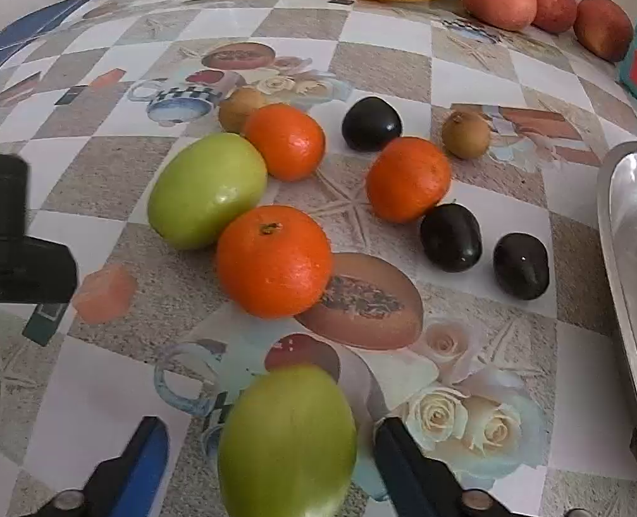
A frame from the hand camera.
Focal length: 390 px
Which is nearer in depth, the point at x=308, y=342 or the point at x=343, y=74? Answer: The point at x=308, y=342.
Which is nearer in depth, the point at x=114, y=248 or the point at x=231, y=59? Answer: The point at x=114, y=248.
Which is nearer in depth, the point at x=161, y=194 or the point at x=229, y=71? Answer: The point at x=161, y=194.
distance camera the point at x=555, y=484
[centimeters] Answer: Approx. 10.6 centimeters.
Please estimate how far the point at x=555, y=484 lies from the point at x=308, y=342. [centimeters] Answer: Approx. 11.0 centimeters.
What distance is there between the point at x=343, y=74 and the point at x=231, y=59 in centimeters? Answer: Approx. 7.9 centimeters.
